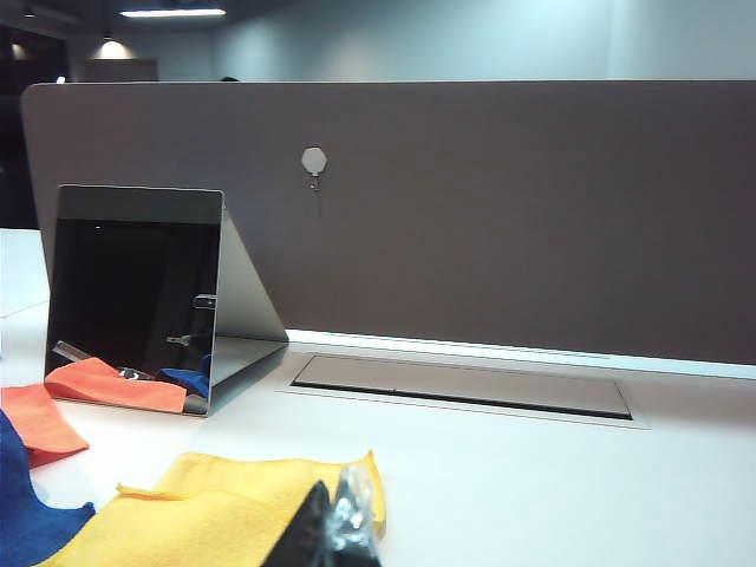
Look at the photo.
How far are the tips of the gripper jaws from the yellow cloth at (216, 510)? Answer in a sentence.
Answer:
From the end effector fingertips to the yellow cloth at (216, 510) it is 313 millimeters.
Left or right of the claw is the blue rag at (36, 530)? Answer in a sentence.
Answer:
With respect to the fingers, the blue rag at (36, 530) is located on the left.
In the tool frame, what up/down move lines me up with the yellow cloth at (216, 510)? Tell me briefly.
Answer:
Move 242 millimeters down.
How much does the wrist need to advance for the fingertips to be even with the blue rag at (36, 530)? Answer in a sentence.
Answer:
The approach-axis offset between the TCP and the blue rag at (36, 530) is 159 millimeters.
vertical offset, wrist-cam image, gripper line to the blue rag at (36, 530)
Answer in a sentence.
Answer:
Viewed through the wrist-mounted camera, the blue rag at (36, 530) is displaced vertically from the gripper's boresight by 260 millimeters down.
